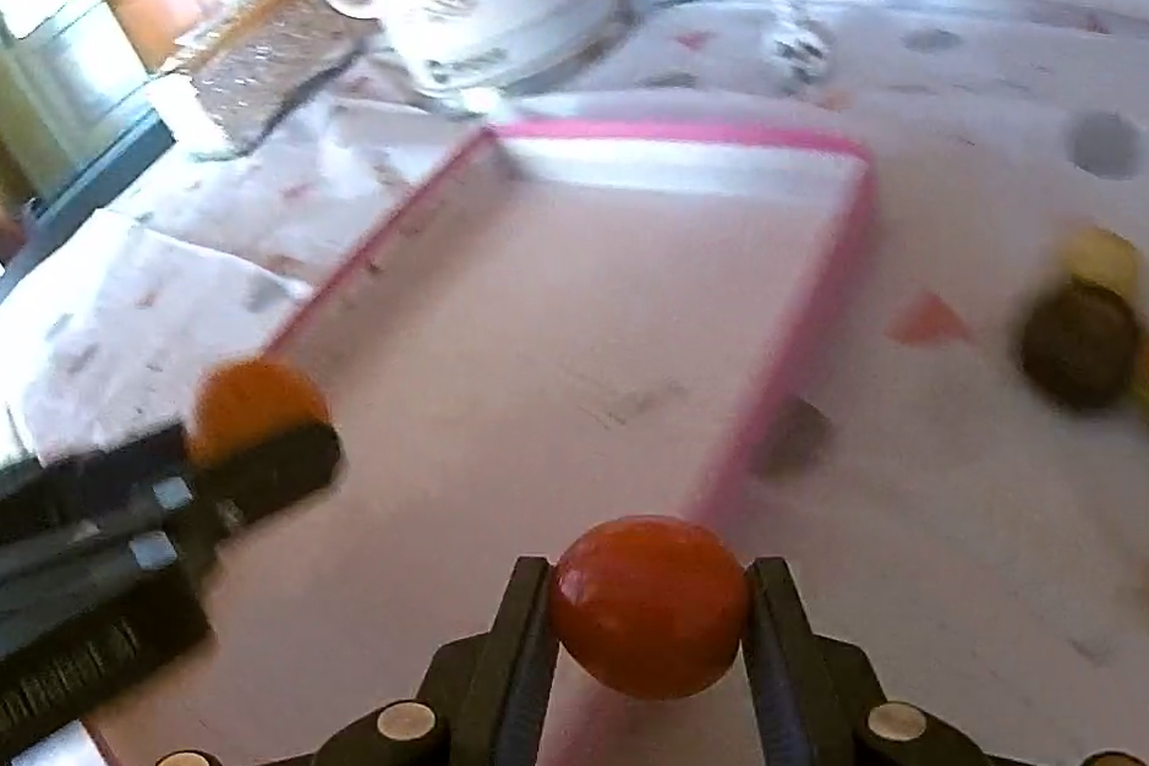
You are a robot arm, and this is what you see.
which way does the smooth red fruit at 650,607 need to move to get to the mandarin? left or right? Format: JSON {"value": "left"}
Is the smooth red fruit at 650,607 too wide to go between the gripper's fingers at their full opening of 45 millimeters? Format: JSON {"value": false}
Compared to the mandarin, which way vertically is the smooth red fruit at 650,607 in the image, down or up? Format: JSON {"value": "down"}
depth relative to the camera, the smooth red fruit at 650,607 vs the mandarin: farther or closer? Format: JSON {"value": "closer"}
